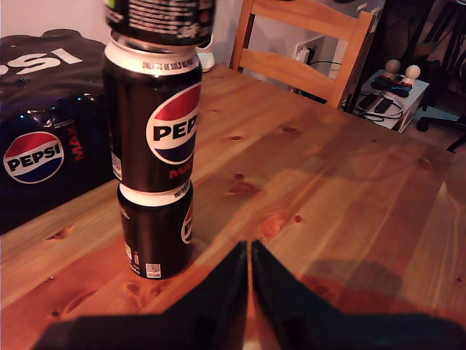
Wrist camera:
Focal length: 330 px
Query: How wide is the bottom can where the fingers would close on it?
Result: I'd say 0.059 m.
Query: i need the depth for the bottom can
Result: It's about 0.276 m away.
